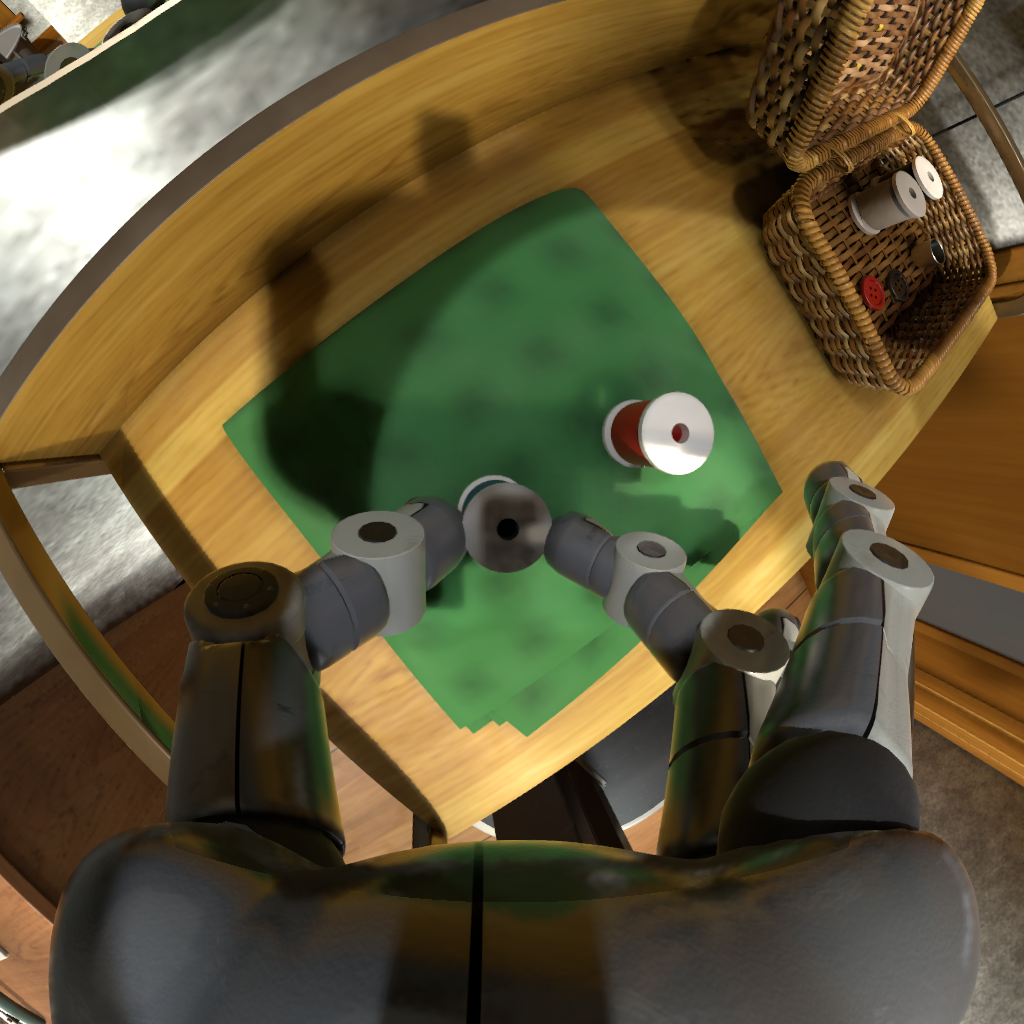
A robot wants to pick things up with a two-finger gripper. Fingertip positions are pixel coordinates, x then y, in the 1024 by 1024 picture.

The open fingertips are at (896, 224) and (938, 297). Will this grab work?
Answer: No

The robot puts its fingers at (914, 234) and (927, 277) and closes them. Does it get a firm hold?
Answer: Yes

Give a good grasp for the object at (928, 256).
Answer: [[917, 275], [926, 238]]

